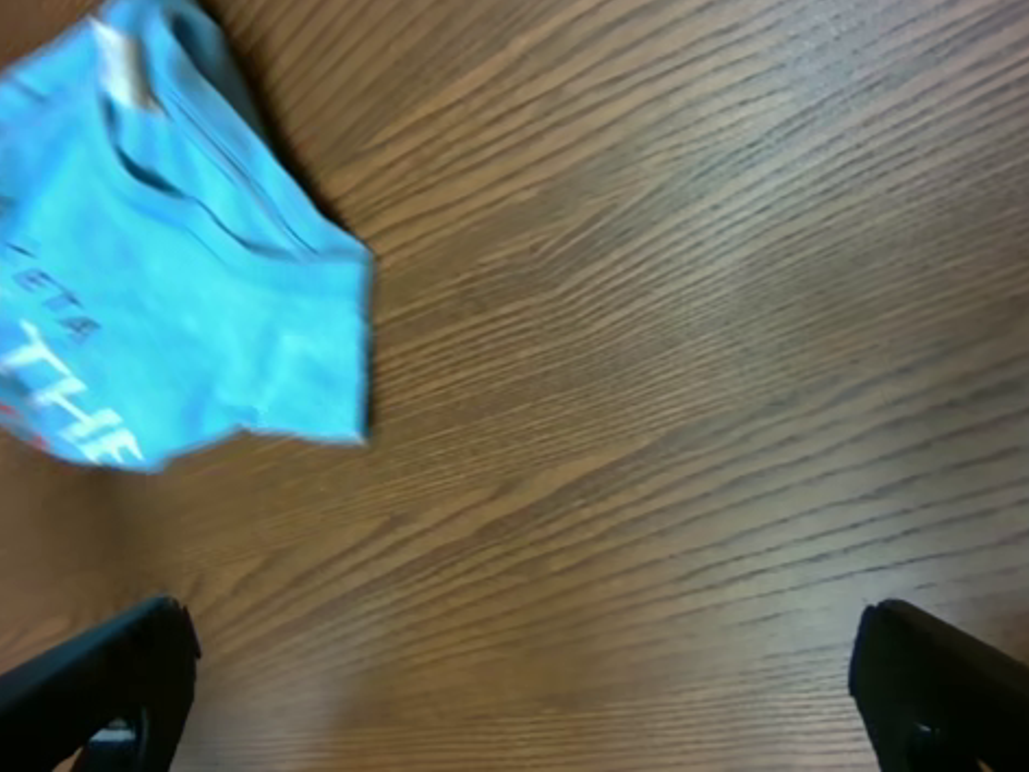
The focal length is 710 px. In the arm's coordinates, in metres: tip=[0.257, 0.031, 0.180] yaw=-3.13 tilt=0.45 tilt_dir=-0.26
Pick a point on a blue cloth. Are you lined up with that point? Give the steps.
Blue cloth: pixel (90, 201)
Going straight down, the gripper lands at: (744, 328)
Error right in the picture: about -0.286 m
Error up in the picture: about 0.039 m
Picture right, in the arm's axes = (cos(yaw), sin(yaw)) = (cos(-3.13), sin(-3.13)) = (-1.000, -0.012)
Picture up, in the arm's axes = (-sin(yaw), cos(yaw)) = (0.012, -1.000)
Move = error right * picture right + error up * picture up = -0.286 * (-1.000, -0.012) + 0.039 * (0.012, -1.000) = (0.286, -0.036) m
Target = tip + move = (0.257, 0.031) + (0.286, -0.036) = (0.543, -0.005) m
Length of the move = sqrt(0.286^2 + (-0.036)^2) = 0.288 m
Lined up (within 0.02 m)? 0.288 >= 0.02, so no
